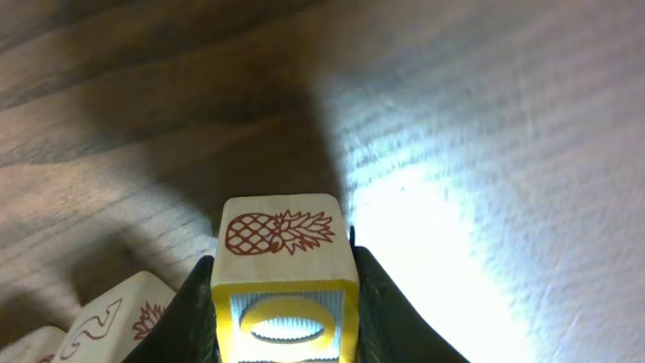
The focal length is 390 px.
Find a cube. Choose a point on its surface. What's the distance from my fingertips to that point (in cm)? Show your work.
Where the fingertips would meet: pixel (274, 289), depth ≈ 9.5 cm
Cube: pixel (285, 285), depth ≈ 7.6 cm
Forward = object depth - fingertip depth = 7.6 - 9.5 = -1.9 cm
Right of the fingertips ≈ 0.2 cm
Down from the fingertips ≈ -0.8 cm
Distance = sqrt(forward^2 + right^2 + down^2) = sqrt((-1.9)^2 + 0.2^2 + (-0.8)^2) = 2.1 cm
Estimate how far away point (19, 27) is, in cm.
8.3
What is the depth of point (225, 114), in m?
0.091
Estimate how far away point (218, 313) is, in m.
0.077
